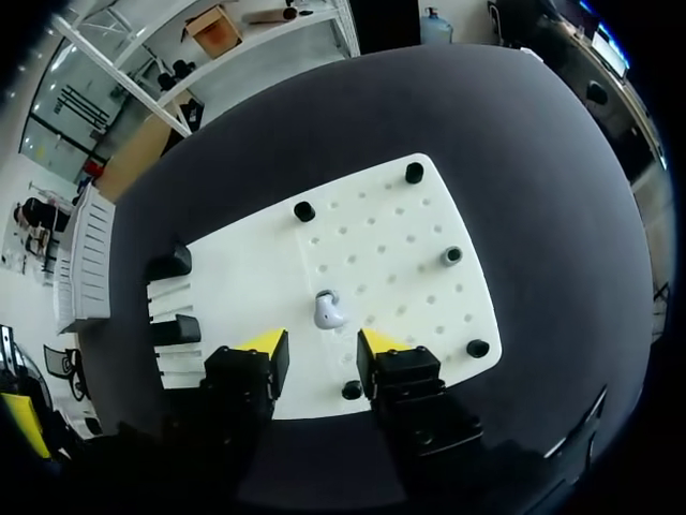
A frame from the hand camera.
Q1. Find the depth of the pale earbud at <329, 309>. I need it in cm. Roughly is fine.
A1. roughly 11 cm

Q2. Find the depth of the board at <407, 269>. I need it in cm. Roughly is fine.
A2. roughly 14 cm

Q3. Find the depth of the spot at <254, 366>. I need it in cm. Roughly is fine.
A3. roughly 7 cm

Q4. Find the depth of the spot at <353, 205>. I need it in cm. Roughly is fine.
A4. roughly 15 cm

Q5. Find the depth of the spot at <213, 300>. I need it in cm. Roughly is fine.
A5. roughly 16 cm

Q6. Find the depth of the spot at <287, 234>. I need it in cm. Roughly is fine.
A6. roughly 16 cm

